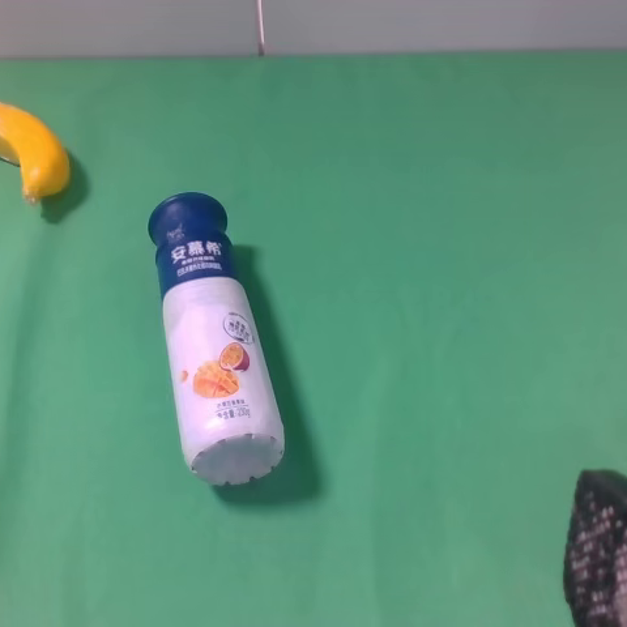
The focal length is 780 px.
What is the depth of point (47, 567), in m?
0.382
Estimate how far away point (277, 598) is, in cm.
36.6
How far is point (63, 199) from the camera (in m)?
0.558
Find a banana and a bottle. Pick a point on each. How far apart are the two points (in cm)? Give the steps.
Banana: at (0, 129), depth: about 56.7 cm
Bottle: at (226, 410), depth: about 37.8 cm
Gap across the image: about 24.1 cm
Depth gap = 56.7 - 37.8 = 18.9 cm
Distance = sqrt(gap across the image^2 + depth gap^2) = sqrt(24.1^2 + 18.9^2) = 30.6 cm
